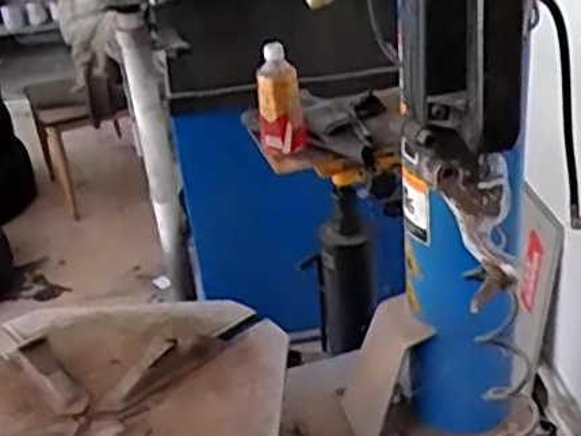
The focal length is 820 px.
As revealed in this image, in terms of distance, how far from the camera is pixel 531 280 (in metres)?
1.672

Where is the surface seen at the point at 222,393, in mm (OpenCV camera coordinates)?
(-91, 237, 1111)

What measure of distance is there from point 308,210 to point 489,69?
111.6 cm

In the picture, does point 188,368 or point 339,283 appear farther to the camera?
point 339,283

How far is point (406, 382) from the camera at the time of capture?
3.978 feet

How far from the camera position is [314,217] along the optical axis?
5.060 ft

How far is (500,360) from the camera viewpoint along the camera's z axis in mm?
1134

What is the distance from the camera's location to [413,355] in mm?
1179

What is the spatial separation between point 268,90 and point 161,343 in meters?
0.429

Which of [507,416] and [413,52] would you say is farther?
[507,416]

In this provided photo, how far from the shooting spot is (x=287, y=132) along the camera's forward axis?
132.4 cm

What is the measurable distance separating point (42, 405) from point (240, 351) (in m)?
0.275

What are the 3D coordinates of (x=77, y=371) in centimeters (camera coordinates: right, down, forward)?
(-30.0, 21.7, 116.8)

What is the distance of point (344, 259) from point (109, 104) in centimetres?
114.2

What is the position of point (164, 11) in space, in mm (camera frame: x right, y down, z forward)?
(-242, -398, 1585)

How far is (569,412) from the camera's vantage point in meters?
1.589

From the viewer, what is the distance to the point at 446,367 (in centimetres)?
114.8

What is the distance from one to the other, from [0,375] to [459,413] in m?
0.650

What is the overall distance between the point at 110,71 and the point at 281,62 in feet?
3.615

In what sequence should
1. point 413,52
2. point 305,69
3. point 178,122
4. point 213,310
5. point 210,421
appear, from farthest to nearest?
1. point 305,69
2. point 178,122
3. point 213,310
4. point 210,421
5. point 413,52

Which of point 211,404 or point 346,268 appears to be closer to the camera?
point 211,404

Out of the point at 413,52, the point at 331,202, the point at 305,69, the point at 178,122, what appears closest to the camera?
the point at 413,52

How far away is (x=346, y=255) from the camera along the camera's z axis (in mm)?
1529
